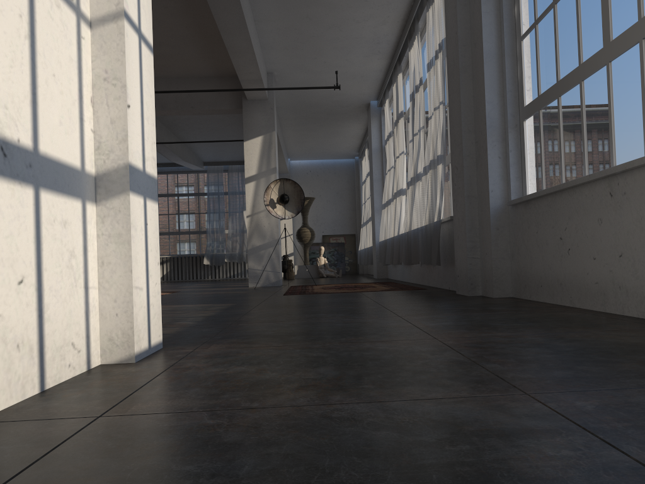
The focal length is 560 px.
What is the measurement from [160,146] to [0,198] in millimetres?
13236

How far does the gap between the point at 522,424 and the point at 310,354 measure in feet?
3.87

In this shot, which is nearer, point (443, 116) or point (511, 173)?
point (511, 173)

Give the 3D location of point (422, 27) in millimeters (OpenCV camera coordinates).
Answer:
(1118, -3312, 8149)

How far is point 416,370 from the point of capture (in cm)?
185

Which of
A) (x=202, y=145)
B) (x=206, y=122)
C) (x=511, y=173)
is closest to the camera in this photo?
(x=511, y=173)

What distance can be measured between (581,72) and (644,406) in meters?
3.16

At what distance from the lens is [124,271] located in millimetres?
2227

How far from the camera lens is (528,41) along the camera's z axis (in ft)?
15.7

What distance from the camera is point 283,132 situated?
49.4 ft

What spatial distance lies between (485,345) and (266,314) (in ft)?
7.53

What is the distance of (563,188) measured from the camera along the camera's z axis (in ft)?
12.7

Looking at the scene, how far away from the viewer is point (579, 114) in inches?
155

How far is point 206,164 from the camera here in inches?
741

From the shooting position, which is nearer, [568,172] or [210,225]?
[568,172]

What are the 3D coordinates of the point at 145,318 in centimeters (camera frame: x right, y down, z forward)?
(-86, 27, 238)

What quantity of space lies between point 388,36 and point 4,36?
317 inches

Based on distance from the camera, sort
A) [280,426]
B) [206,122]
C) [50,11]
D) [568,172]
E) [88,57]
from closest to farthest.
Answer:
[280,426]
[50,11]
[88,57]
[568,172]
[206,122]

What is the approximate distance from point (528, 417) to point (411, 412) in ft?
0.87

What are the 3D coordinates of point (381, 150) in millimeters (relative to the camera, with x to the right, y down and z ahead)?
(790, -2341, 12572)

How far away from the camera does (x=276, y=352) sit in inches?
92.3

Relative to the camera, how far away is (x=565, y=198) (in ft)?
12.9

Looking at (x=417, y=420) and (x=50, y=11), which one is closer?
(x=417, y=420)
